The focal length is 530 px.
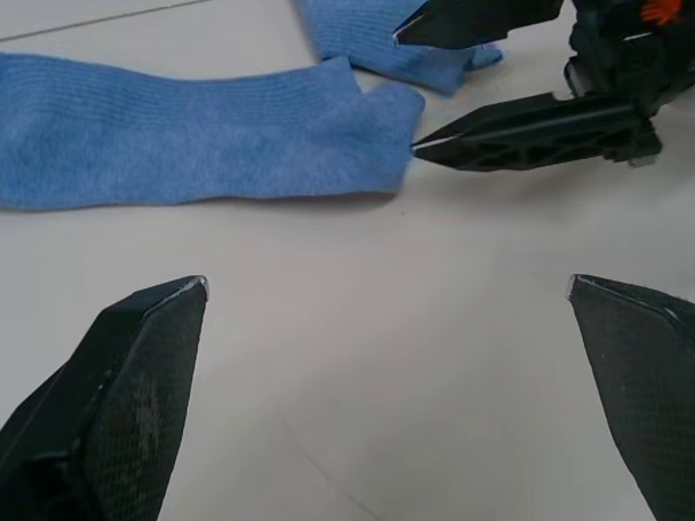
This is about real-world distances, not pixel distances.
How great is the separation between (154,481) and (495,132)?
154 mm

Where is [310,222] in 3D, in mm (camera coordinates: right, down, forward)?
(-15, -16, 214)

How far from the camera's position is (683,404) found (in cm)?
7.0

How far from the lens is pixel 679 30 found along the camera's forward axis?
0.172m

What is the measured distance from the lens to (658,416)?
0.249ft

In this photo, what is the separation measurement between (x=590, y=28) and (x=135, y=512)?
202mm

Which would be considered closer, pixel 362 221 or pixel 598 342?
pixel 598 342

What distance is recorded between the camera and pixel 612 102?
7.02 inches

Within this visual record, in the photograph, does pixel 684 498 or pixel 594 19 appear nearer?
pixel 684 498

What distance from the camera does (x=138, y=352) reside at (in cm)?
6.9

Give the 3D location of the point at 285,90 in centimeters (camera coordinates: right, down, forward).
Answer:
(-2.9, -7.8, 23.8)

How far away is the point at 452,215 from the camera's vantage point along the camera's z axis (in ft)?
0.725

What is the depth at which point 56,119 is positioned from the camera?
0.204 metres

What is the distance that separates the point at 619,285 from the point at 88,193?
0.186 meters

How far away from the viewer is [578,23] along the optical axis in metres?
0.198

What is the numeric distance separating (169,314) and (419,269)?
13.4cm

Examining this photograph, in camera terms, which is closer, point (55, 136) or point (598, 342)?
point (598, 342)

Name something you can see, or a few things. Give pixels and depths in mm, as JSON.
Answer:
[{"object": "folded sock", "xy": [364, 6], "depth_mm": 268}]
